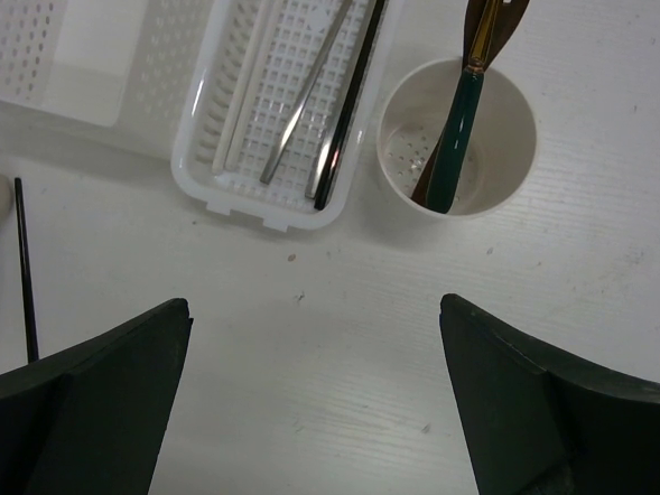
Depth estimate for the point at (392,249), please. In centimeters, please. ~29.0 centimeters
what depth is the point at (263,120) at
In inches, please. ~11.5 inches
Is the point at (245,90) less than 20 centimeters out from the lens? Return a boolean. False
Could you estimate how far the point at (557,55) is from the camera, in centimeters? ~28.3 centimeters
